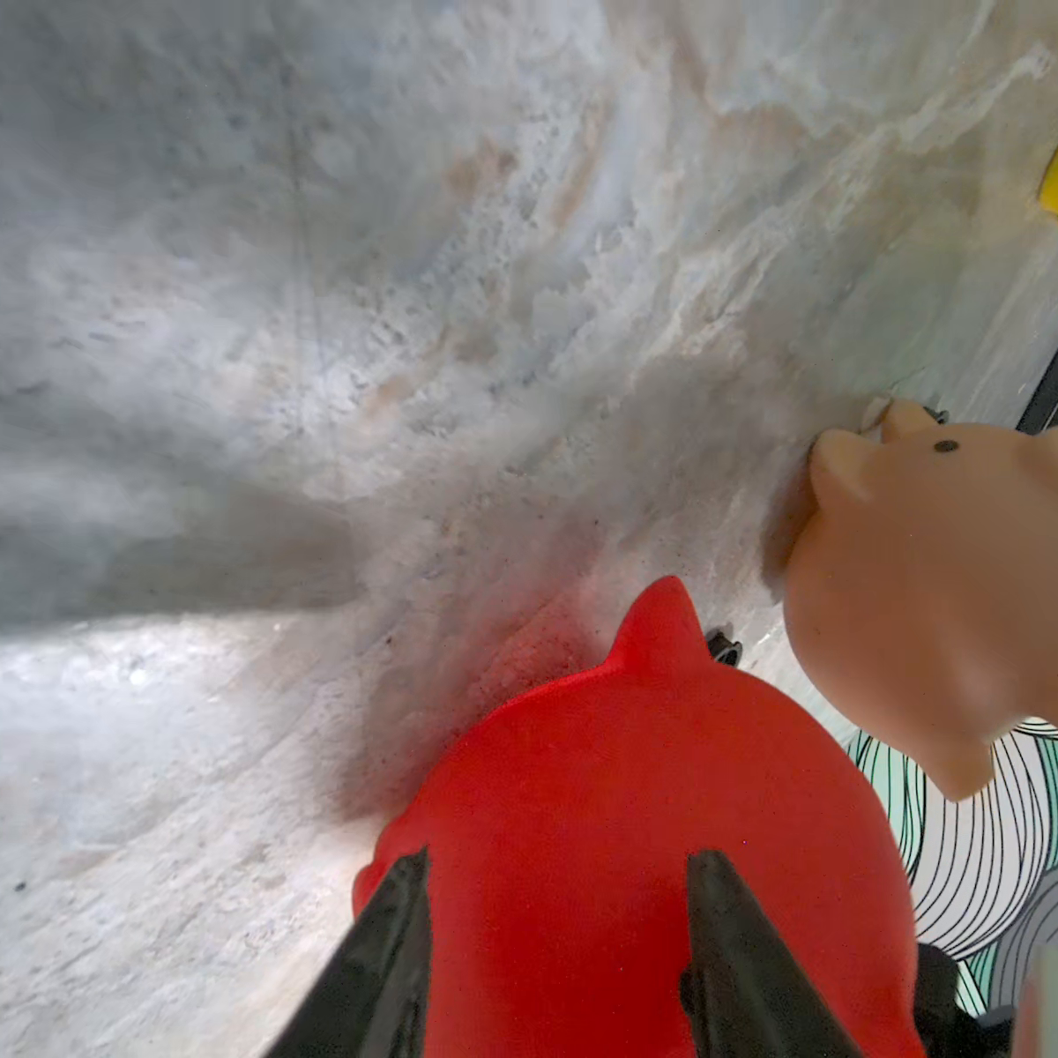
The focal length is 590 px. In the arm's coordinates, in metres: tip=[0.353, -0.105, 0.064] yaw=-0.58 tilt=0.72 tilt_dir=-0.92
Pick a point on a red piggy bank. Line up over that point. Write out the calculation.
Red piggy bank: at (635, 826)
Going straight down, the gripper lands at: (394, 660)
Error right in the image ~ 0.019 m
Error up in the image ~ -0.009 m
Image right, in the arm's axes = (cos(yaw), sin(yaw)) = (cos(-0.58), sin(-0.58)) = (0.836, -0.548)
Image up, in the arm's axes = (-sin(yaw), cos(yaw)) = (0.548, 0.836)
Move = error right * image right + error up * image up = 0.019 * (0.836, -0.548) + (-0.009) * (0.548, 0.836) = (0.011, -0.018) m
Target = tip + move = (0.353, -0.105) + (0.011, -0.018) = (0.364, -0.123) m
Length of the move = sqrt(0.011**2 + (-0.018)**2) = 0.021 m
Lined up to begin with (within 0.02 m)? 0.021 >= 0.02, so no
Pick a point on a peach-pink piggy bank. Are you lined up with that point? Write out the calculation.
Peach-pink piggy bank: at (957, 588)
Going straight down, the gripper lands at: (394, 660)
Error right in the image ~ 0.157 m
Error up in the image ~ -0.031 m (measured in the arm's xy plane; from this camera angle, the point appears above the landing spot)
Image right, in the arm's axes = (cos(yaw), sin(yaw)) = (cos(-0.58), sin(-0.58)) = (0.836, -0.548)
Image up, in the arm's axes = (-sin(yaw), cos(yaw)) = (0.548, 0.836)
Move = error right * image right + error up * image up = 0.157 * (0.836, -0.548) + (-0.031) * (0.548, 0.836) = (0.114, -0.112) m
Target = tip + move = (0.353, -0.105) + (0.114, -0.112) = (0.467, -0.217) m
Length of the move = sqrt(0.114**2 + (-0.112)**2) = 0.160 m
Lined up (within 0.02 m)? 0.160 >= 0.02, so no
